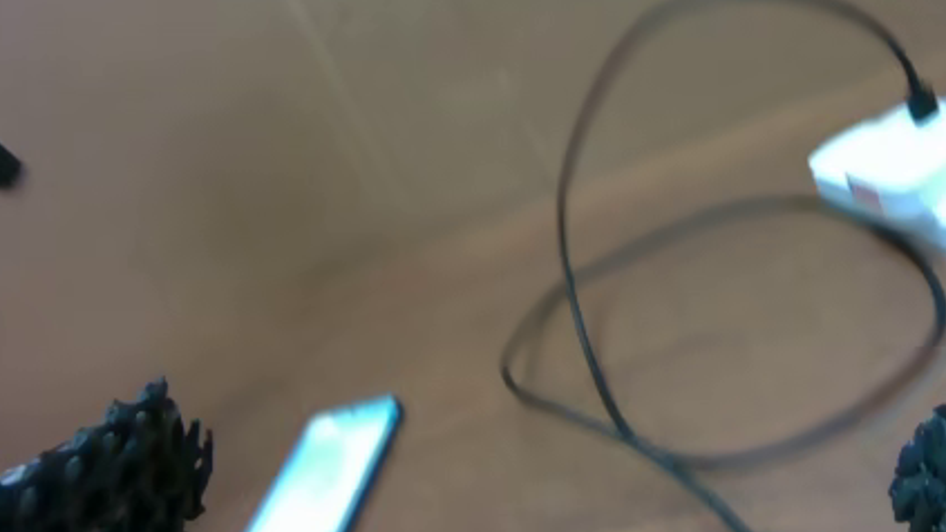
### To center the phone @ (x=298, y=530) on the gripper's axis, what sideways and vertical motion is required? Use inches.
It's 5.9 in left and 10.8 in down.

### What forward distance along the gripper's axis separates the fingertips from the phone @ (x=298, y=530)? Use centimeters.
Approximately 20.8 cm.

